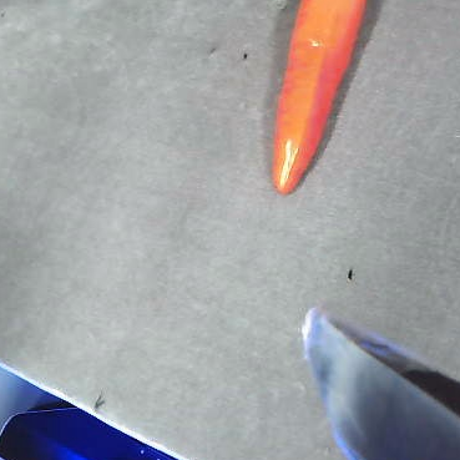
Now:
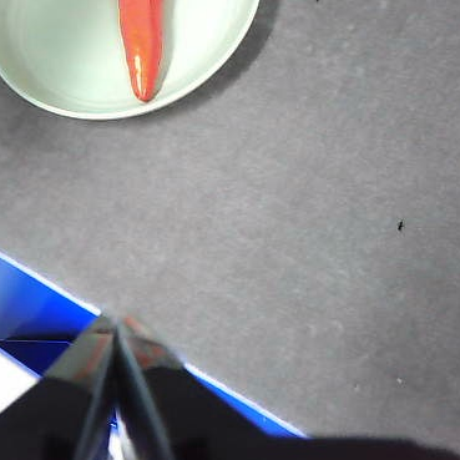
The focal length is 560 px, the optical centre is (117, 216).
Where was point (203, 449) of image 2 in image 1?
on the gripper
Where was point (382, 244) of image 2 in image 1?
[333, 297]
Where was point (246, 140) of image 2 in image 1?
[190, 205]
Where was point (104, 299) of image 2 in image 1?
[67, 384]
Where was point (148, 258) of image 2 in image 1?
[107, 336]
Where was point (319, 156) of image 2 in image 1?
[262, 213]
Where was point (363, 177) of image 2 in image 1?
[307, 229]
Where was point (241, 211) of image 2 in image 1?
[192, 277]
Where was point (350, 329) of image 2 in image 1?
[312, 390]
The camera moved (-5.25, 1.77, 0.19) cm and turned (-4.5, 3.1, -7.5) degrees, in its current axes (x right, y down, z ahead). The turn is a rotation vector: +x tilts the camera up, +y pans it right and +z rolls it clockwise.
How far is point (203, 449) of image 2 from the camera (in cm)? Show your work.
In image 1: it moves with the camera, so can't triangulate
Estimated depth ~ 6.1 cm
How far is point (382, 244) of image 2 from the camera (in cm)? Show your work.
In image 1: (333, 297)
Lens distortion: small
Without the rotation = (333, 297) rotated by (4.5, -3.1, 7.5) degrees = (288, 276)
Parallax in x = 288 - 382 = -94 px
Pixels from centre = 288 - 117 = 171 px
Depth = (focal length * move right - pixels from centre * move ahead) / parallax = (560 * (-5.25) - 171 * 0.19) / (-94) = (-2940 - 32.49) / (-94) = -2972.49 / (-94) = 31.6 cm
